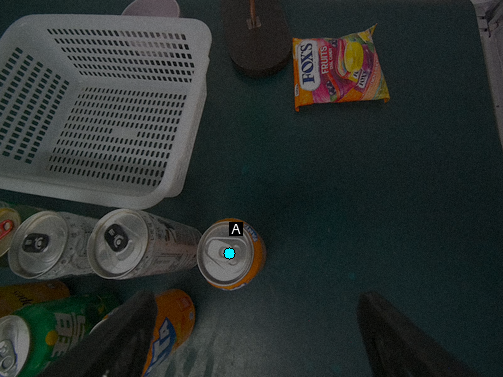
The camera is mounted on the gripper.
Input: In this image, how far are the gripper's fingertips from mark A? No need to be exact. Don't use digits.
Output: eleven centimetres
